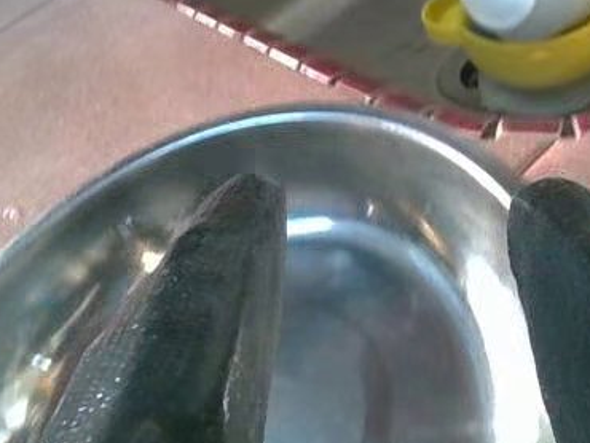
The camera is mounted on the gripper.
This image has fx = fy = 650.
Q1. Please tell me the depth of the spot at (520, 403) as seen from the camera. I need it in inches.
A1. Approximately 4.7 in.

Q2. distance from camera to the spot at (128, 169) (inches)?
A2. Approximately 7.0 in.

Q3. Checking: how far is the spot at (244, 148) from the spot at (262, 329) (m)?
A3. Approximately 0.098 m.

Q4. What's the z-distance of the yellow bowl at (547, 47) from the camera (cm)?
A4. Approximately 35.1 cm.

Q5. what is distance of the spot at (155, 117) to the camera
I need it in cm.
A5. Approximately 24.6 cm.

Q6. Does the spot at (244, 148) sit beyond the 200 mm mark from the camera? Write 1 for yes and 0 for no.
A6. 0

